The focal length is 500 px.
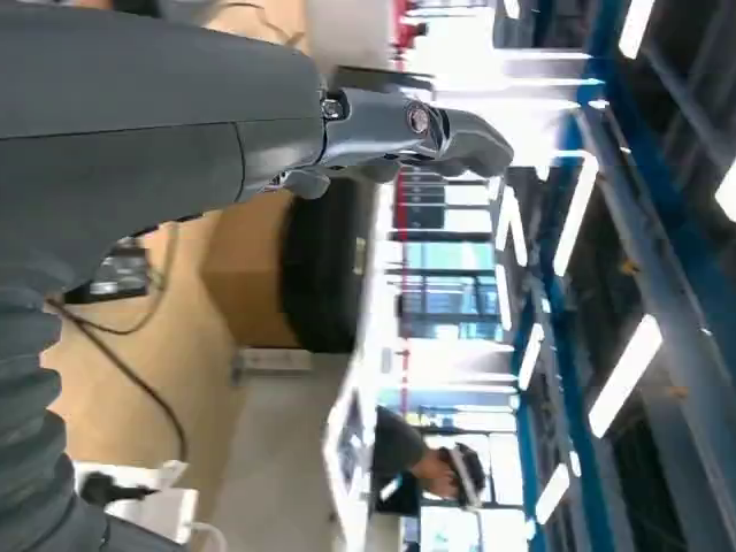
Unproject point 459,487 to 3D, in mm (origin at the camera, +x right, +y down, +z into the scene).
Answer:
(343, 788, 1841)

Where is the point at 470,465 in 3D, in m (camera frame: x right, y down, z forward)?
(0.394, 0.723, 1.885)

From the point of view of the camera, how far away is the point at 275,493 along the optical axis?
81.6 centimetres

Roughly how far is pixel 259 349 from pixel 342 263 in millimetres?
263

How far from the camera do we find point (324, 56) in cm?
149.0

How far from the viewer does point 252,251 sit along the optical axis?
77.7 cm

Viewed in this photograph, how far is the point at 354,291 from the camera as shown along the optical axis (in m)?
0.822

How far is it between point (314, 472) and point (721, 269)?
2.852m

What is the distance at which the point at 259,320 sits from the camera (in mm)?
846

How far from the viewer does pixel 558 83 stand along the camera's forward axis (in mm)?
4810

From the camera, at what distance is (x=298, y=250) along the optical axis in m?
0.762

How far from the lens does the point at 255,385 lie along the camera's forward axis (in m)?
0.950

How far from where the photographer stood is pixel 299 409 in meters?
0.908

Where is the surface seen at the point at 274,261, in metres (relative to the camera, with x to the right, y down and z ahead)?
(-0.141, -0.022, 0.760)
